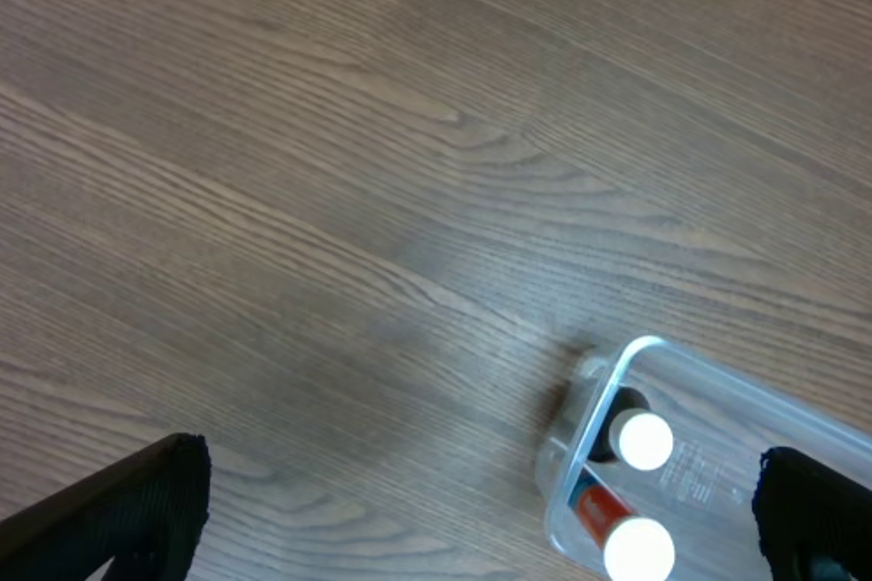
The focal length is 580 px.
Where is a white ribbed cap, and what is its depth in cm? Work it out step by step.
Location: (641, 544)
Edge pixels: (604, 548), (673, 548)
Size in the image = 673 - 604 = 69 px
Real size ~ 3.3 cm
Distance from the camera = focal length * real size / size in the image = 580 * 3.3 / 69 = 27.7 cm
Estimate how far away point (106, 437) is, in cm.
37.5
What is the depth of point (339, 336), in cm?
39.9
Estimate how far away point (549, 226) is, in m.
0.425
